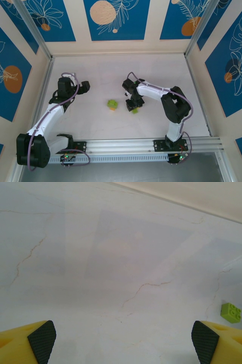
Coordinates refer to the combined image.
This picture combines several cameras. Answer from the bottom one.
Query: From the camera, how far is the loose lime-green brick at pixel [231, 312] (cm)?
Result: It's about 31.4 cm away.
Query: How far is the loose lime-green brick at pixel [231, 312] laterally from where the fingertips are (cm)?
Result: Best guess: 23.3 cm right.
